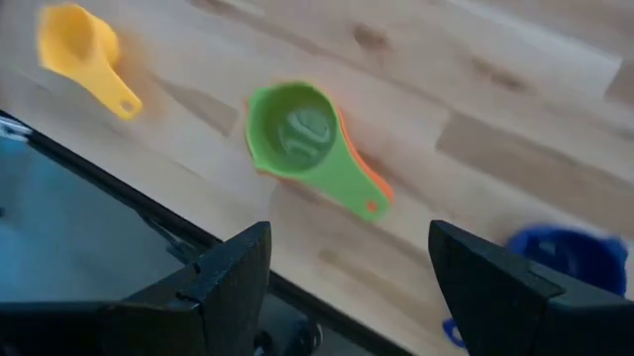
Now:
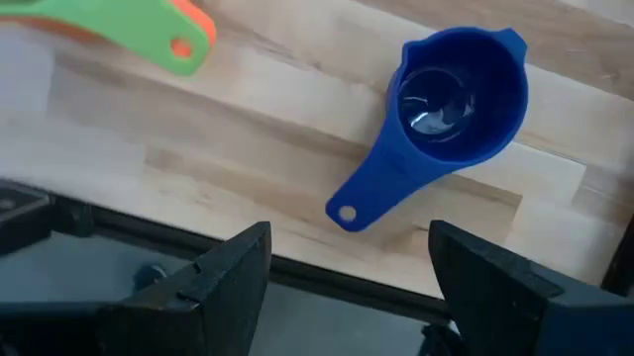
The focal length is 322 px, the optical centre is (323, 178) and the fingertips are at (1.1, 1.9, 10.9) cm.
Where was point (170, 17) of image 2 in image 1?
[371, 190]
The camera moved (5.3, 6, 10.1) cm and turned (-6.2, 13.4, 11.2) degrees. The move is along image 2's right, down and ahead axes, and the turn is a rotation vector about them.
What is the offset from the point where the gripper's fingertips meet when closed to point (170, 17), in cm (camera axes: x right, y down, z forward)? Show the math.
Same point in image 1: (371, 190)
Lens distortion: small
Corrected for the turn = (371, 190) rotated by (6.2, -13.4, -11.2) degrees = (294, 153)
Shift in y = 153 - 17 = 136 px
Pixels from centre = 153 - 178 = -25 px
Depth = (focal length × move down - pixels from centre × move ahead) / shift = (322 × 6 - (-25) × 10.1) / 136 = (1932 - (-252.5)) / 136 = 2184.5 / 136 = 16.1 cm
Right of the camera = (x - centre x) × depth / focal length = (170 - 323) × 16.1 / 322 = -7.7 cm
Down from the camera = (y - centre y) × depth / focal length = (17 - 178) × 16.1 / 322 = -8.1 cm
From the fingertips = (right, down, depth) - fingertips = (-7.7, -8.1, 16.1) - (1.1, 1.9, 10.9) = (-8.8, -10.0, 5.2) cm
Would the fingertips close on that exact spot? no
